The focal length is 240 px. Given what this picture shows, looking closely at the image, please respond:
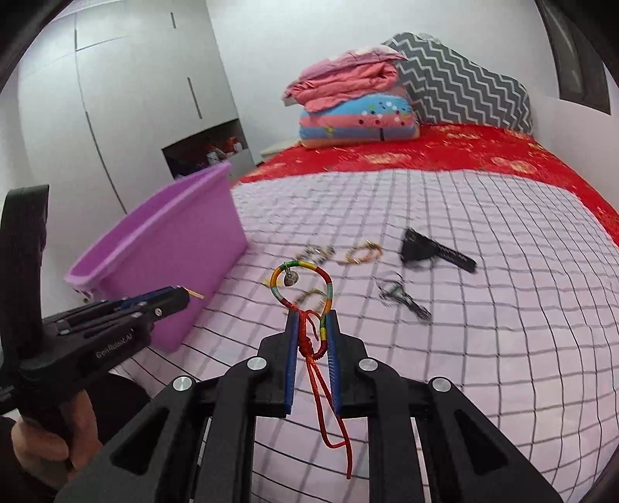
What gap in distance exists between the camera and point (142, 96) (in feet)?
3.75

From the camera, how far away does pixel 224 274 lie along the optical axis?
442 millimetres

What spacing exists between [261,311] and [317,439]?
0.21 metres

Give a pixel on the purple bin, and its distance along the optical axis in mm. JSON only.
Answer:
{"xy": [166, 263], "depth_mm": 302}

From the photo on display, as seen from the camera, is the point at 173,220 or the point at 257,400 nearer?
the point at 257,400

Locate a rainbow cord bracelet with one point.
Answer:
(301, 281)

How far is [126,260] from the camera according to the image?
0.762 ft

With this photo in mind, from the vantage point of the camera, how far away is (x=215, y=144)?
2251 mm

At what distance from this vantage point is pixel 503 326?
8.94 inches

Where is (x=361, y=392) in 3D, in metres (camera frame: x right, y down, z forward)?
(0.016, 0.042, 0.069)

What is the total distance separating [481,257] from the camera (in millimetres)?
330

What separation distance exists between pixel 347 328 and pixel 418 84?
5.843 feet

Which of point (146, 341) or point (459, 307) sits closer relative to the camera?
point (146, 341)

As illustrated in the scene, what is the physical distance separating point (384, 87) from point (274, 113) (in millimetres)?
1450

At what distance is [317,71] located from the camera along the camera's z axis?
3.217 feet

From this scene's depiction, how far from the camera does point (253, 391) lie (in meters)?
0.07

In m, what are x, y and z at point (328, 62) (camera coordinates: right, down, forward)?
(0.094, -1.105, 0.952)

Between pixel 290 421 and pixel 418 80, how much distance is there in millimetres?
1926

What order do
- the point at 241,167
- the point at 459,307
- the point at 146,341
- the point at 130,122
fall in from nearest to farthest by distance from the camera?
the point at 146,341
the point at 459,307
the point at 130,122
the point at 241,167
